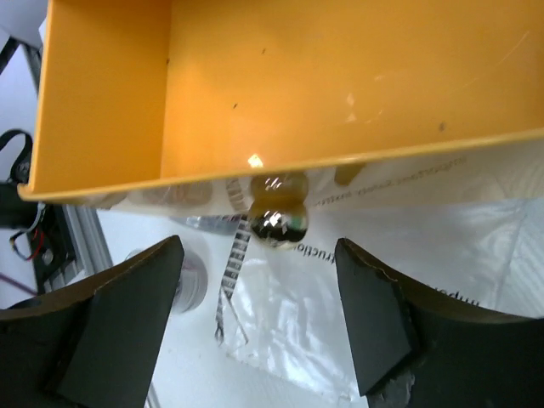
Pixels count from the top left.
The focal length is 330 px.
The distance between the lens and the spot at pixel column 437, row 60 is 14 centimeters.
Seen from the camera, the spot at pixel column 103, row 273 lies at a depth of 10 centimeters.
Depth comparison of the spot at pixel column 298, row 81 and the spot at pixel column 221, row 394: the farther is the spot at pixel column 221, row 394.
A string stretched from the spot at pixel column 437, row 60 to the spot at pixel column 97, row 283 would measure 15 centimeters.
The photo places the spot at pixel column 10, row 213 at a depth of 41 centimeters.
